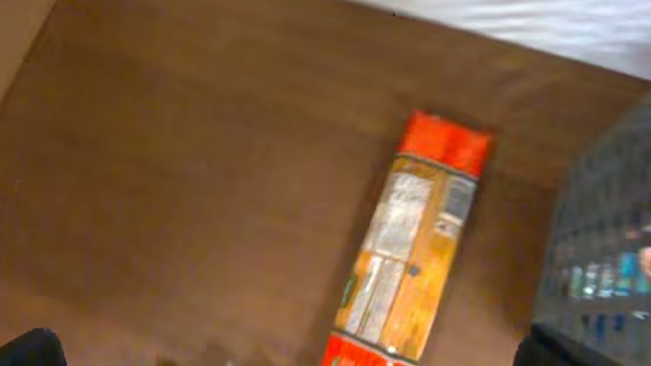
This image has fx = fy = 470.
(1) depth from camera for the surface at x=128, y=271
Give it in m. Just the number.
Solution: 0.466
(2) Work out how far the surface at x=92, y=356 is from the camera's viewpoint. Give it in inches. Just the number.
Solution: 17.5
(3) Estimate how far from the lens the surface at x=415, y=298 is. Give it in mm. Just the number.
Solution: 428
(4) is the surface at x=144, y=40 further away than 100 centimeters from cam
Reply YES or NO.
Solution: NO.
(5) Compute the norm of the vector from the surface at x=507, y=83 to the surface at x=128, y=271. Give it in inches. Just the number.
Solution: 17.5
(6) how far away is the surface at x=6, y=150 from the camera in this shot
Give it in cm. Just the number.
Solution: 49.7
